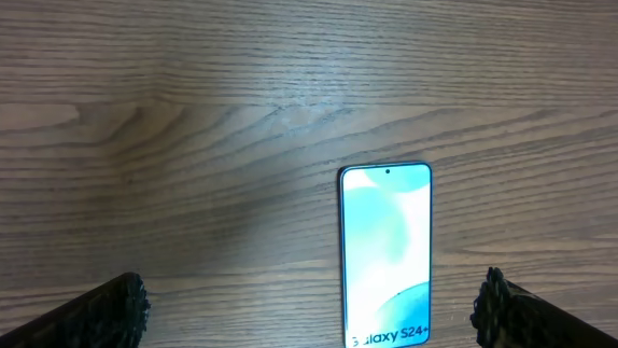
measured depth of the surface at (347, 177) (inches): 10.3
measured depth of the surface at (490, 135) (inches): 11.4
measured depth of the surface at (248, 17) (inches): 9.5
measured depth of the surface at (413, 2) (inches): 10.3
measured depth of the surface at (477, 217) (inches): 11.8
